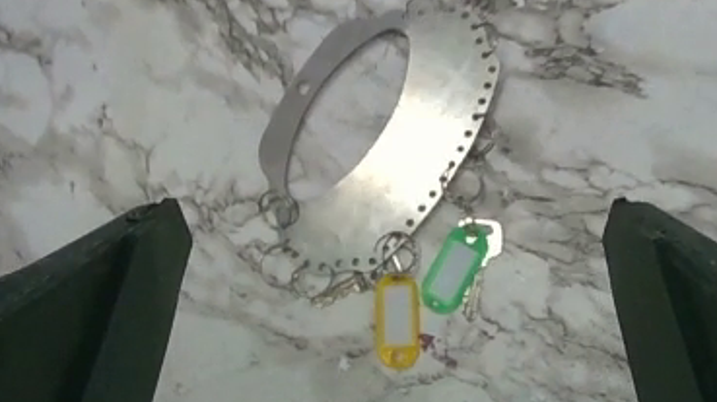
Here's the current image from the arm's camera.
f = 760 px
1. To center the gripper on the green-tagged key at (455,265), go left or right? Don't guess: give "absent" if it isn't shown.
Right.
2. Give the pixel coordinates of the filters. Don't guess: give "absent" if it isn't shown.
absent
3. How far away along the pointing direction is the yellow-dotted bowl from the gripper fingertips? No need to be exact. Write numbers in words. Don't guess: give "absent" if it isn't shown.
absent
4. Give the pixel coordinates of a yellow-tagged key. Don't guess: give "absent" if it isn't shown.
(397,321)
